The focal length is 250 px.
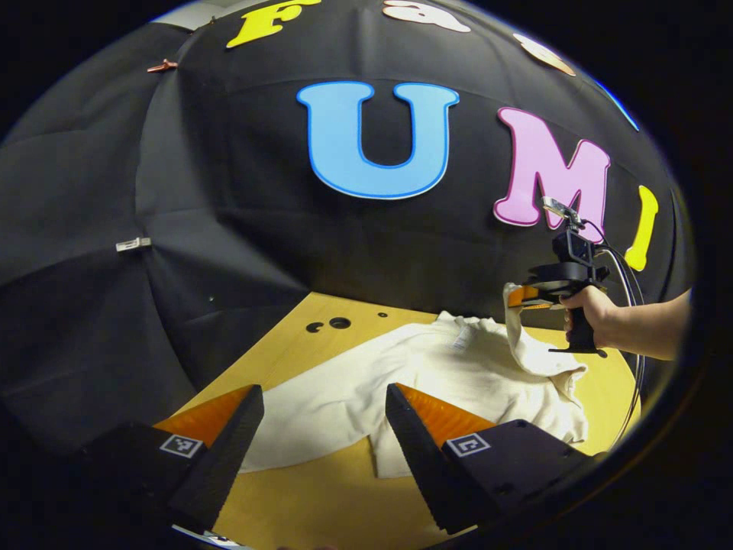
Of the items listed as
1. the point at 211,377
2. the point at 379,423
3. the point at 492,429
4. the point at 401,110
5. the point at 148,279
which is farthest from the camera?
the point at 211,377

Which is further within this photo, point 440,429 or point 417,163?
point 417,163

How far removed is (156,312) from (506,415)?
871 mm

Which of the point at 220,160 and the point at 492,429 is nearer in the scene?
the point at 492,429

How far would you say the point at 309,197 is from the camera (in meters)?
0.537

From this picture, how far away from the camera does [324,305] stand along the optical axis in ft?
2.221

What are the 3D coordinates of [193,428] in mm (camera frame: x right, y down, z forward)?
(-75, 81, 69)

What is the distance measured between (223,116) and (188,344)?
0.769 m

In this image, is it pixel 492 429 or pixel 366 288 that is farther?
pixel 366 288

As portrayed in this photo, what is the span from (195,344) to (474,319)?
0.841m

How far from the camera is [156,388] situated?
0.449 metres

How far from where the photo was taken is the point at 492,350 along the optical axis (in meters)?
0.523

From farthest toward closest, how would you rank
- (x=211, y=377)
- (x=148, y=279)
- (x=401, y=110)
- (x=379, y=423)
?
(x=211, y=377) → (x=148, y=279) → (x=401, y=110) → (x=379, y=423)

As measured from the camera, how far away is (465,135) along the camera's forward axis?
15.60 inches

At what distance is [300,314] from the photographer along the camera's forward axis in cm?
61.4

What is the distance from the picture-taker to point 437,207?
0.497 m

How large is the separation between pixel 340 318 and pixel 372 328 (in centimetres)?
9.3

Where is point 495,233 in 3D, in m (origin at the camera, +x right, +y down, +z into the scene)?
(0.297, -0.106, 0.497)

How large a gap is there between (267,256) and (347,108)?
0.495m

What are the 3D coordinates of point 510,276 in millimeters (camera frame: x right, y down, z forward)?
(371, 3, 548)

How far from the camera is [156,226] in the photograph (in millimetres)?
470

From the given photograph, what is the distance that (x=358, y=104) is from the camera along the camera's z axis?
0.396 m

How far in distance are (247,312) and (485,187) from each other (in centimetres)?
76.7
